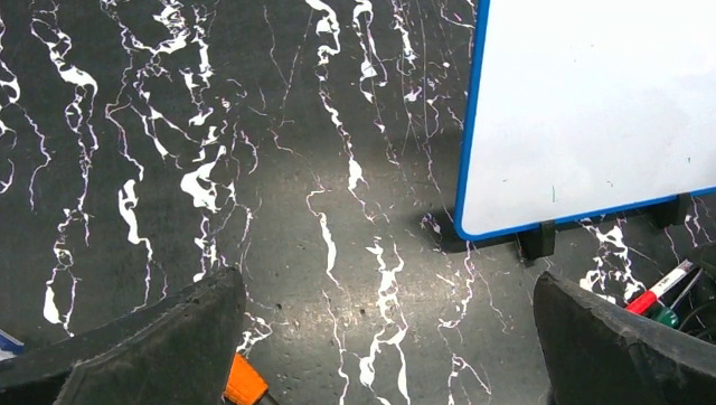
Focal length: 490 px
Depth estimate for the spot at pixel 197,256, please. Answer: 37.4 cm.
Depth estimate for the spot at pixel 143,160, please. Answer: 39.6 cm.
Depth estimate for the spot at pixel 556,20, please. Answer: 30.1 cm.
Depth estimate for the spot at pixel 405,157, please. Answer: 43.2 cm.
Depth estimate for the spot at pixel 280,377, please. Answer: 34.9 cm.
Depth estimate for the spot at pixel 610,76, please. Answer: 33.6 cm.
